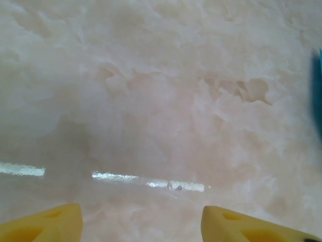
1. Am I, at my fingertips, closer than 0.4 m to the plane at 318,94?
yes
